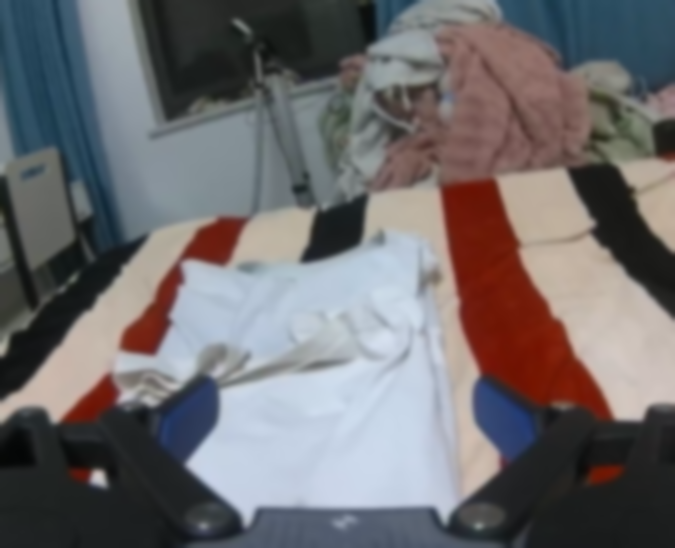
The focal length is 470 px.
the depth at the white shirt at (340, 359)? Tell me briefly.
It's roughly 354 millimetres from the lens.
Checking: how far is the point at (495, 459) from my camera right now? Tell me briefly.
263 millimetres, roughly.
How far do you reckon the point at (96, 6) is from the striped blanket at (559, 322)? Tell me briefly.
I get 2196 millimetres.
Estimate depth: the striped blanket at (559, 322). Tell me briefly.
It's roughly 381 millimetres from the lens.
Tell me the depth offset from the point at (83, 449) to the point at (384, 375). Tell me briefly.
by 239 millimetres
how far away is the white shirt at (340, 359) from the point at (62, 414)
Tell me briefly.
Looks like 280 millimetres.
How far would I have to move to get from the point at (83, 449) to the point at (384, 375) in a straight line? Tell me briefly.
It comes to 256 millimetres.
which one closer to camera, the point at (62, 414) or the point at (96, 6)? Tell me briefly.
The point at (62, 414) is in front.
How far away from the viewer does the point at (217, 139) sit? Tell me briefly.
Roughly 1855 millimetres.
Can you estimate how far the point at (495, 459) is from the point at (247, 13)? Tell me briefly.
Around 1979 millimetres, point to point.
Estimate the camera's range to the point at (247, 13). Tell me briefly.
1740 millimetres.
